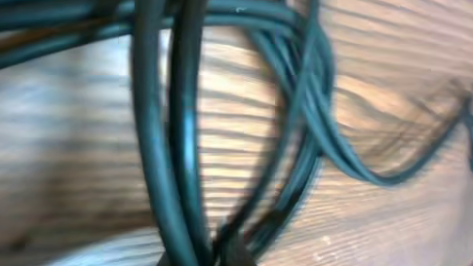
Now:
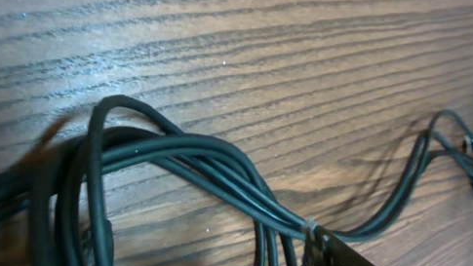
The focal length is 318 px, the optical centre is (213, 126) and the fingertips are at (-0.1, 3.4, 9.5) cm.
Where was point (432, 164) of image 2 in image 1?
[455, 131]
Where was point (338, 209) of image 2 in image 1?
[385, 138]
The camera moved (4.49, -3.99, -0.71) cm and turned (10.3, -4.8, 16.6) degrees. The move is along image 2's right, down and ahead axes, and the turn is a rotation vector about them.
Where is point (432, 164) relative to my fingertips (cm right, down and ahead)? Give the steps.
Match in image 1: (455, 131)
Lens distortion: small
Without the rotation = (455, 131) rotated by (-10.3, 4.8, -16.6) degrees = (498, 111)
Shift in x = 498 - 432 = 66 px
Pixels from centre = 498 - 213 = 285 px
Depth = (focal length · move right - pixels from centre · move ahead) / shift = (318 · 4.49 - 285 · (-0.71)) / 66 = (1427.82 - (-202.35)) / 66 = 1630.17 / 66 = 24.7 cm
Right of the camera ≈ 17.2 cm
Down from the camera ≈ 3.0 cm
Offset = (right, down, depth) - fingertips = (17.2, 3.0, 24.7) - (-0.1, 3.4, 9.5) = (17.3, -0.4, 15.2) cm
Between the fingers? no
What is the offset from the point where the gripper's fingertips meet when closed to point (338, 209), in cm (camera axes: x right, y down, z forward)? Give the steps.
Match in image 1: (385, 138)
Lens distortion: small
Without the rotation = (385, 138) rotated by (-10.3, 4.8, -16.6) degrees = (427, 140)
Shift in x = 427 - 338 = 89 px
Pixels from centre = 427 - 213 = 214 px
Depth = (focal length · move right - pixels from centre · move ahead) / shift = (318 · 4.49 - 214 · (-0.71)) / 89 = (1427.82 - (-151.94)) / 89 = 1579.76 / 89 = 17.8 cm
Right of the camera = (x - centre x) · depth / focal length = (338 - 213) · 17.8 / 318 = 7.0 cm
Down from the camera = (y - centre y) · depth / focal length = (209 - 126) · 17.8 / 318 = 4.6 cm
Offset = (right, down, depth) - fingertips = (7.0, 4.6, 17.8) - (-0.1, 3.4, 9.5) = (7.1, 1.2, 8.3) cm
Between the fingers? no
